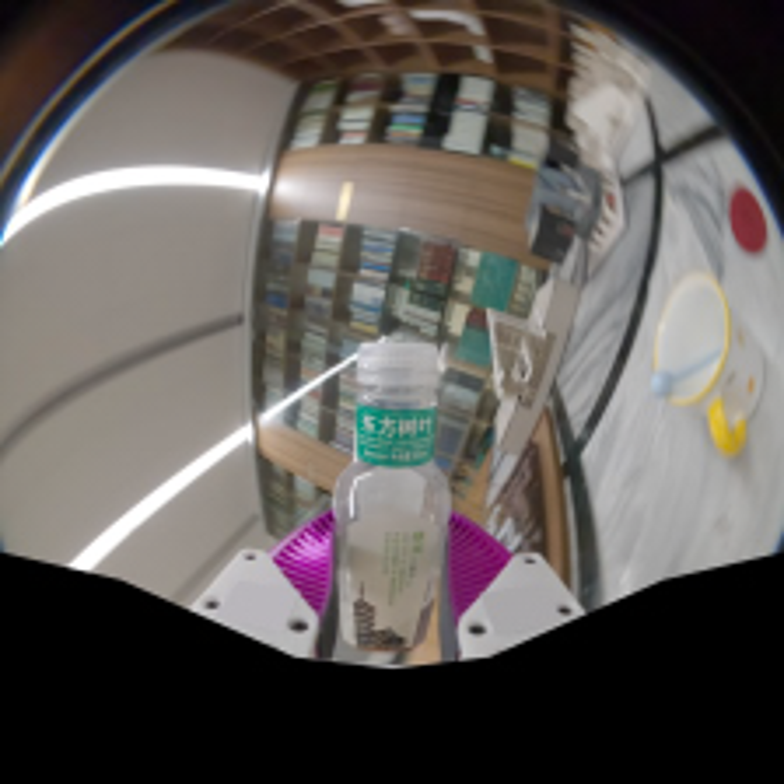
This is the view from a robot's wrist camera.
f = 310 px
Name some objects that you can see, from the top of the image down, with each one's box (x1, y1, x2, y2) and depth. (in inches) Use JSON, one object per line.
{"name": "bookshelf", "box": [252, 220, 539, 536], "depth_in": 103.0}
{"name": "book", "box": [472, 252, 518, 312], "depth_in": 81.5}
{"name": "book", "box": [444, 301, 469, 336], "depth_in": 90.5}

